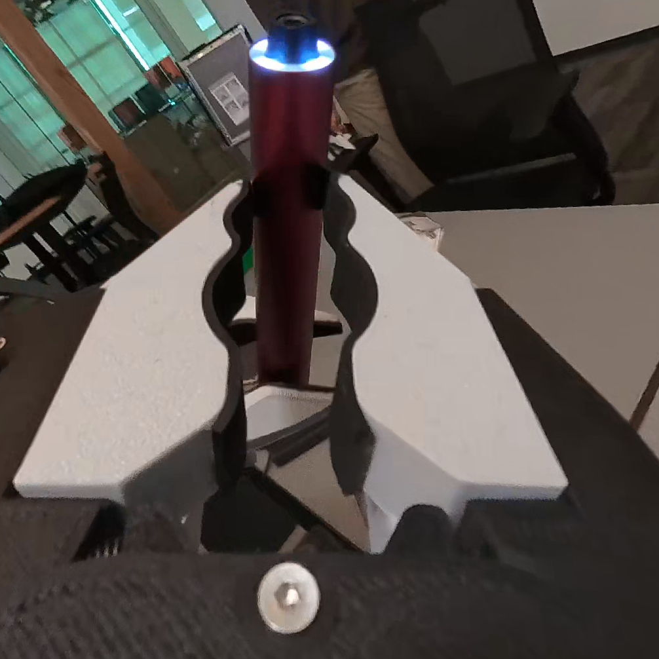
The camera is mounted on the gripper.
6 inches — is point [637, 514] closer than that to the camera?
Yes

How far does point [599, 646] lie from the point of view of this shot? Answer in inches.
2.2

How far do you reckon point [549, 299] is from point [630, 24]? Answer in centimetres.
273.1

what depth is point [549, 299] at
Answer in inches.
27.9

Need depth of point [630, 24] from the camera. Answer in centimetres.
258.5

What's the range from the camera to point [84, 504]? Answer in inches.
2.5

